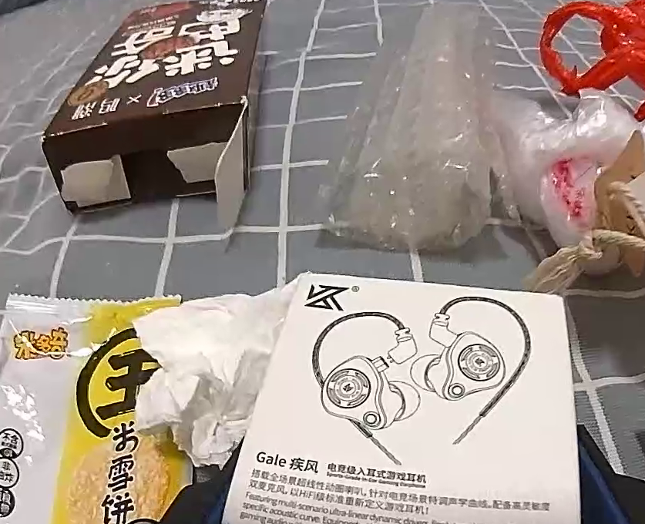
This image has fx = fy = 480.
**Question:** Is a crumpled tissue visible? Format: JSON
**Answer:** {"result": true}

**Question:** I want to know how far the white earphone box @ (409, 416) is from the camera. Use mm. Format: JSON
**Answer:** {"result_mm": 92}

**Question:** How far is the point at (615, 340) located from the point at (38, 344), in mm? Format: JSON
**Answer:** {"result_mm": 204}

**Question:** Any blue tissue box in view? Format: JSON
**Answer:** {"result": false}

